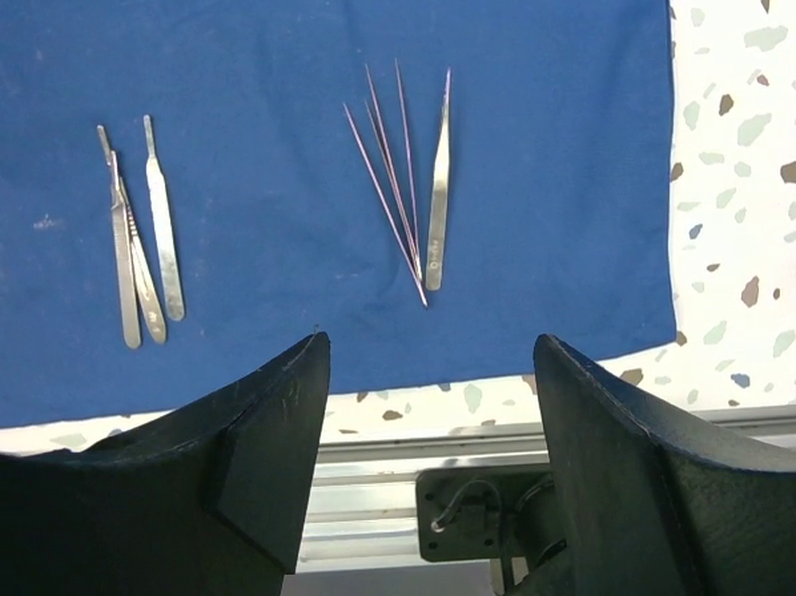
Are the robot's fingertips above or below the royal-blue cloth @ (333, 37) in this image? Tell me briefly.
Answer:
The robot's fingertips appear below the royal-blue cloth @ (333, 37) in the image.
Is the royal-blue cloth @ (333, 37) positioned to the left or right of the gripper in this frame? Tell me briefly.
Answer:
Hmm, left.
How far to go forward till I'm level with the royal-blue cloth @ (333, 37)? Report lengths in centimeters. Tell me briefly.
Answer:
21.7 centimeters from the fingertips.
